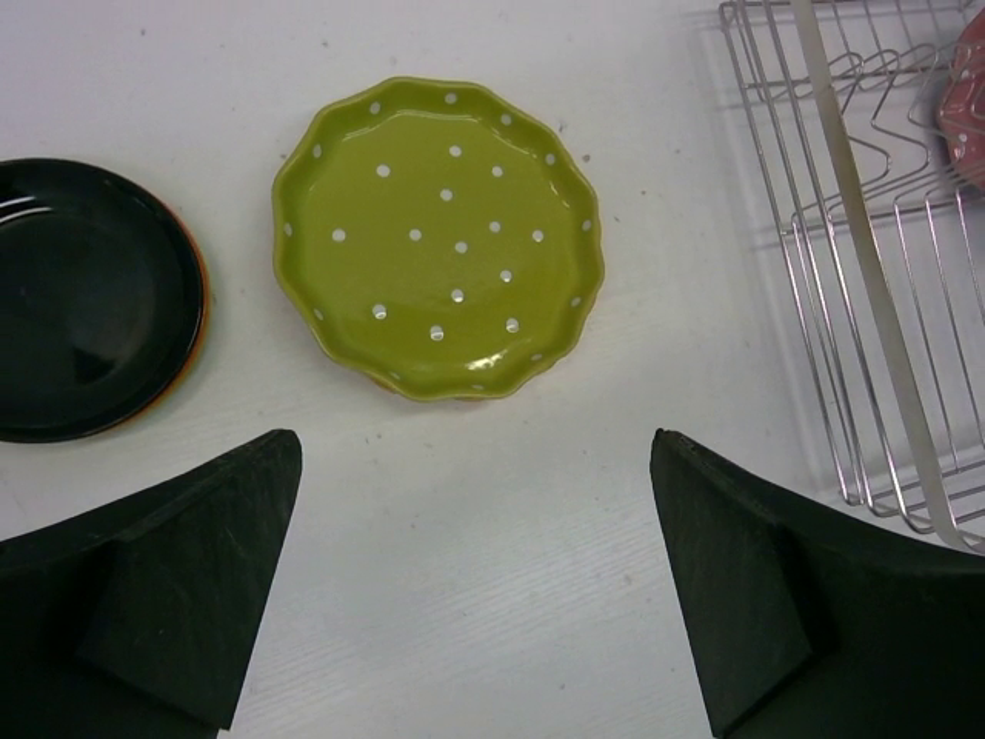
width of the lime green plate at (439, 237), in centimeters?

18.7 cm

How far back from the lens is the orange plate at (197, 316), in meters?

0.318 m

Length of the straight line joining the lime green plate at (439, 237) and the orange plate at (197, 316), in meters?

0.139 m

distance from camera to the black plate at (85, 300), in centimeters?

31.6 cm

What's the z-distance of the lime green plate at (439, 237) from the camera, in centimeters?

35.0 cm

